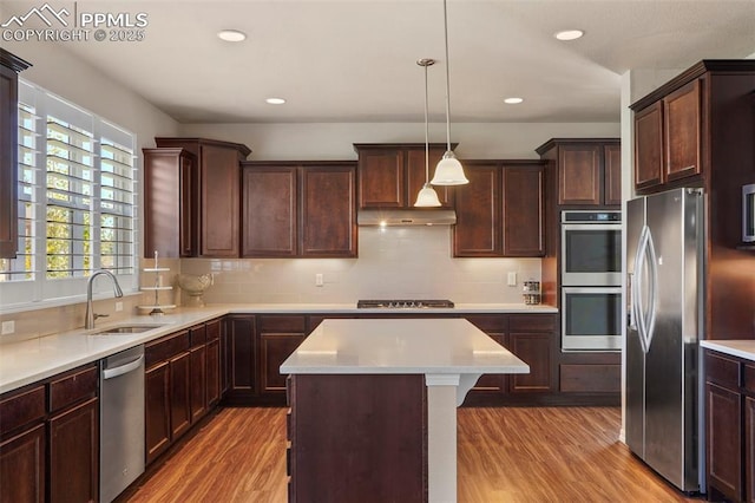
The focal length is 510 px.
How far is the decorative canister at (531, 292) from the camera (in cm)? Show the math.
Edges: (531, 280), (531, 305)
Real size ~ 24.8 cm
Size in the image = 305 - 280 = 25 px
Distance = focal length * real size / size in the image = 510 * 24.8 / 25 = 505.9 cm
